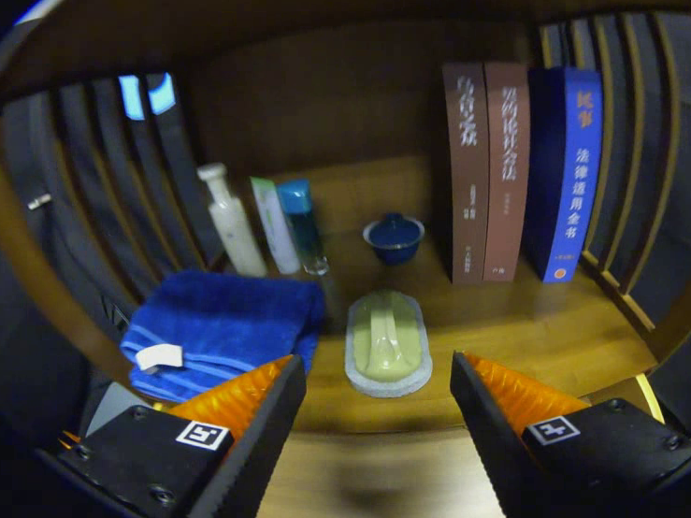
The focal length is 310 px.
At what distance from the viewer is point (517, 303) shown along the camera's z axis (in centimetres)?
28.9

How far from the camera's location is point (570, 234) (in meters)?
0.256

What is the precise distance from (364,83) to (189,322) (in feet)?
1.285

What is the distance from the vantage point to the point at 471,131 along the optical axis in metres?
0.228

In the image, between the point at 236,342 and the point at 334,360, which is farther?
the point at 334,360

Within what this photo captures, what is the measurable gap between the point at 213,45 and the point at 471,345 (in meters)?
0.507

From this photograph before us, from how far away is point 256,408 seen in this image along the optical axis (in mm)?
97

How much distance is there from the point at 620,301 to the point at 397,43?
459 millimetres

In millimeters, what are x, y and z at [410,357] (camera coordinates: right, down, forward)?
(50, 91, 230)

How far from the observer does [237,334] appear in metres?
0.248

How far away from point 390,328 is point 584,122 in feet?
0.893

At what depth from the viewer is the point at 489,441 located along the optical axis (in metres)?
0.075

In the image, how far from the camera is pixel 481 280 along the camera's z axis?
0.327 meters

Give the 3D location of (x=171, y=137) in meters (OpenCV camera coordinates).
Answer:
(-0.262, -0.196, 0.364)

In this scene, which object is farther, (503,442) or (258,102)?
(258,102)

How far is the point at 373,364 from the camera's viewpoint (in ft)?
0.746

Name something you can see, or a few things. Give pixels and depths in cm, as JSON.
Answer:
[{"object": "pale green brush", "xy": [387, 342], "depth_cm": 22.8}, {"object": "deep blue towel", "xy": [222, 331], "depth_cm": 25.3}, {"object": "dark blue cup", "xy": [393, 238], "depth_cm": 36.2}]
